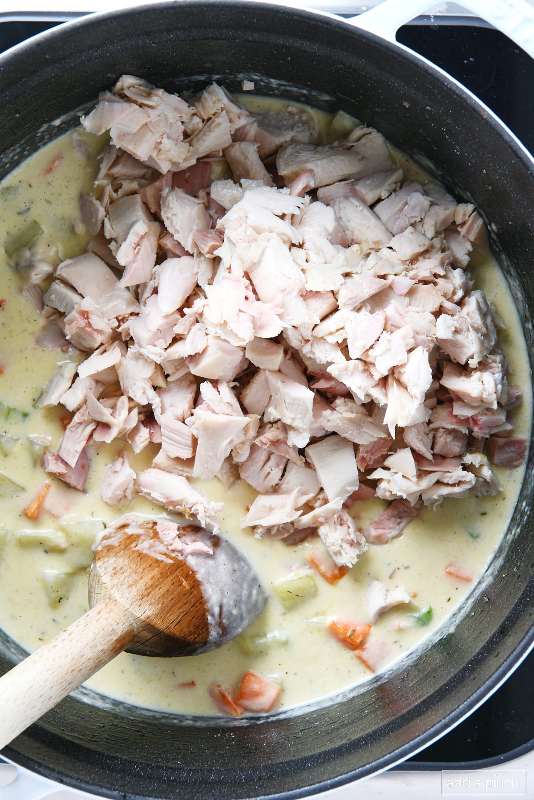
[request] What size is the diced celery seen at (261, 642) along its longest edge in centimeters?
[reply] 2.2 centimetres.
[request] Let's figure out how wide the wooden spoon bowl seen at (174, 585) is.
Options: 1.1 centimetres | 7.2 centimetres | 2.0 centimetres | 3.8 centimetres
[reply] 7.2 centimetres
[request] how wide the chopped turkey seen at (270, 323) is?
Options: 26.4 centimetres | 37.4 centimetres | 18.7 centimetres
[reply] 18.7 centimetres
